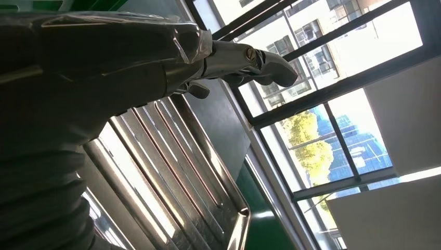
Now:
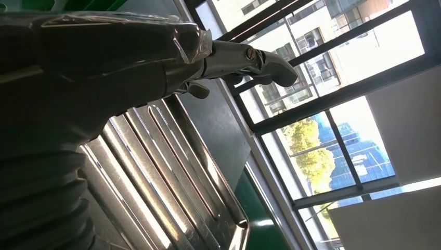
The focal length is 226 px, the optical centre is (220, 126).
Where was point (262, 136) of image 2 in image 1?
[261, 129]
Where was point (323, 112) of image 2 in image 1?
[322, 105]
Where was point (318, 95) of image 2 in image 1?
[317, 88]
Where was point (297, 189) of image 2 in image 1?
[296, 182]
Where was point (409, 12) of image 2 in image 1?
[408, 3]
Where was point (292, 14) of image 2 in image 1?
[290, 6]
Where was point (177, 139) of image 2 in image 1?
[181, 132]
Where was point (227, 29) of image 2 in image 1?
[225, 23]
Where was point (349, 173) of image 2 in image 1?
[347, 165]
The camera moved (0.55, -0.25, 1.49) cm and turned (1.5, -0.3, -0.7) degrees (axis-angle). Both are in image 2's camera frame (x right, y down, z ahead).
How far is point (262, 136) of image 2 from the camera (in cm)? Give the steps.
Same point in image 1: (261, 129)
Lens distortion: small
Corrected for the turn = (261, 129) rotated by (-1.5, 0.3, 0.7) degrees = (262, 135)
Parallax in y = 135 - 136 = -1 px, too small to triangulate
Depth by eye: about 288.9 cm
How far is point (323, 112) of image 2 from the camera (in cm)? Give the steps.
Same point in image 1: (322, 105)
Lens distortion: small
Corrected for the turn = (322, 105) rotated by (-1.5, 0.3, 0.7) degrees = (323, 112)
Parallax in x = 323 - 323 = 0 px, too small to triangulate
Depth by eye: about 253.6 cm
